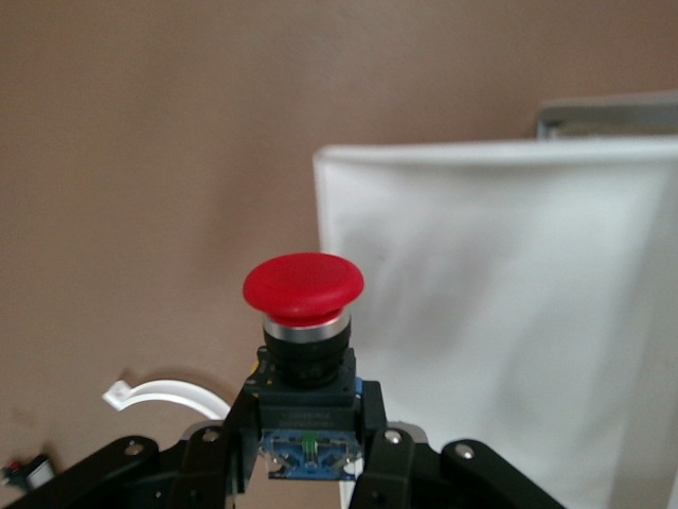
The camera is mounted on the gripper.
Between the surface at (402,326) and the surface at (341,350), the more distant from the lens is the surface at (402,326).
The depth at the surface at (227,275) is 0.404 meters.
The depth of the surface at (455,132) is 0.338 meters.
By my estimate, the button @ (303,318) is 0.129 meters from the camera.
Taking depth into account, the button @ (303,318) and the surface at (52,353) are 0.466 meters apart.
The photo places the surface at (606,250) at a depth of 0.272 meters.
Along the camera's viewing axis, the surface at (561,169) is 0.245 meters out.
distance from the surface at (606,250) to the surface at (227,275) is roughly 0.320 meters
